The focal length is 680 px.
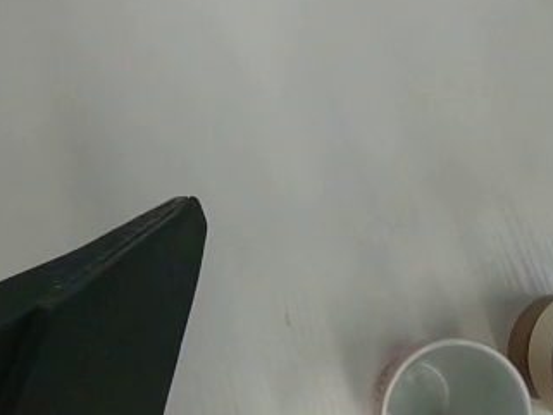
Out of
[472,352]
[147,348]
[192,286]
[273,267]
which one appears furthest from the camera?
[273,267]

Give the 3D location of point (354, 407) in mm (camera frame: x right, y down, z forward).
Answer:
(43, 108, 379)

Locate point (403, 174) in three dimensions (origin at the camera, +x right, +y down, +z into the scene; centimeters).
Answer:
(7.6, -1.9, 39.7)

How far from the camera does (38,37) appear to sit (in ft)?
1.33

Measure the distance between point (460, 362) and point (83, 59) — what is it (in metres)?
0.27

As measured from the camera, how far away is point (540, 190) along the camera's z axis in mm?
398

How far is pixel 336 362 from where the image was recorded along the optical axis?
382 mm

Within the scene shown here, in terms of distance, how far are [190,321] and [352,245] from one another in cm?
9.7

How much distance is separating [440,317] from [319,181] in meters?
0.10

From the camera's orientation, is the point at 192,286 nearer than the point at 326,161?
Yes

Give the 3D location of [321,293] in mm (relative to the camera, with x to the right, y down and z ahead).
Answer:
(26, 48, 387)

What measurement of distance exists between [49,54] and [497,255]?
28.6 centimetres

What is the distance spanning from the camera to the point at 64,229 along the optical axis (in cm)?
39.0

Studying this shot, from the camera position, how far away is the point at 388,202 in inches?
15.54

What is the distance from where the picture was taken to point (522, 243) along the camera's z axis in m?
0.39

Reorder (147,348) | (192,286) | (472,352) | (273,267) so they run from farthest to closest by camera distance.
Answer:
(273,267) > (472,352) > (192,286) > (147,348)

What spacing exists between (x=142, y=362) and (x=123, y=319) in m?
0.01

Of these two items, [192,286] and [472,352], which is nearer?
[192,286]

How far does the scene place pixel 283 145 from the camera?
15.68 inches

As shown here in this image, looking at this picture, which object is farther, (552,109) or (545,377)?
(552,109)

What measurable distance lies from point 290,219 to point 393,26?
13.7 centimetres

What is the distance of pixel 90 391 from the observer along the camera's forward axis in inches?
4.16

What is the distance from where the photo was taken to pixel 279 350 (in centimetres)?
38.2
